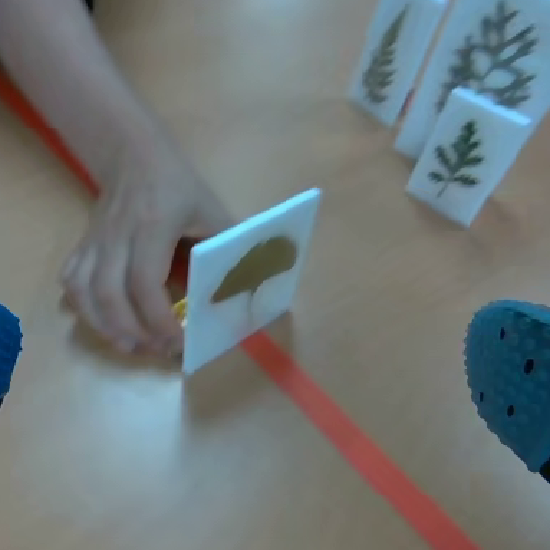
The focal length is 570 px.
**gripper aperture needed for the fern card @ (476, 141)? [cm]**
Approximately 5.7 centimetres.

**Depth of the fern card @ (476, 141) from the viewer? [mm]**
Roughly 390 millimetres.

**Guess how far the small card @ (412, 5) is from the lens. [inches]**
Estimated at 17.4 inches.

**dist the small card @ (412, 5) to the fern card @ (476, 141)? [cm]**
13.5 centimetres or so.

